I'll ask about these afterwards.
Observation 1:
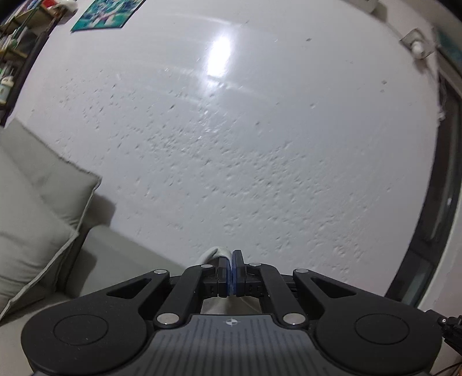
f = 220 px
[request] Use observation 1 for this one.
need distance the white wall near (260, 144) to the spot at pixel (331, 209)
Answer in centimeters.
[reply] ~35.9 cm
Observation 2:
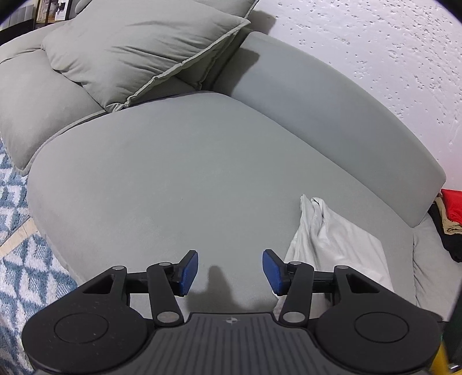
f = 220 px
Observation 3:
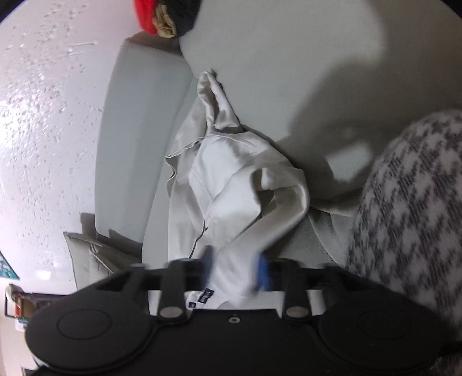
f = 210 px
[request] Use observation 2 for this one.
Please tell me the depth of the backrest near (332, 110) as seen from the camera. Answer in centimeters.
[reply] ~60.2 cm
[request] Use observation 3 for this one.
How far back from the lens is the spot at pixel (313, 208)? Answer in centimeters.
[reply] ~17.8 cm
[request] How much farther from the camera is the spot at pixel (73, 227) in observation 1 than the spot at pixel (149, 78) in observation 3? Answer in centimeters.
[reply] 8.4 cm
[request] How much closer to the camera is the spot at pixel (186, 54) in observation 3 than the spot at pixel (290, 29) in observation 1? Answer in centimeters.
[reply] 34.0 cm
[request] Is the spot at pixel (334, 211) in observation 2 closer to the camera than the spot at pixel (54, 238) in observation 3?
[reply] yes
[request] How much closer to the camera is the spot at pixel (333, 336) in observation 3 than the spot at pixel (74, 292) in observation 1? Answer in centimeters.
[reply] 57.3 cm
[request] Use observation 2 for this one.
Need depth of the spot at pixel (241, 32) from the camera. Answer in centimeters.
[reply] ~63.2 cm
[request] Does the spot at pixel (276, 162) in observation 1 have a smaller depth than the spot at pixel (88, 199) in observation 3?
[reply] yes
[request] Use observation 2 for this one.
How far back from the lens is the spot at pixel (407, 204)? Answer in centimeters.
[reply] ~57.0 cm
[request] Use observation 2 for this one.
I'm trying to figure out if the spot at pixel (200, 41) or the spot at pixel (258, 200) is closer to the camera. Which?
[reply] the spot at pixel (258, 200)
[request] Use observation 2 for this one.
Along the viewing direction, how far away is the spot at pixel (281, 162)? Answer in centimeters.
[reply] ~47.2 cm
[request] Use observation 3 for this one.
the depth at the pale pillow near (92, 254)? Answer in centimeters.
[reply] ~84.9 cm
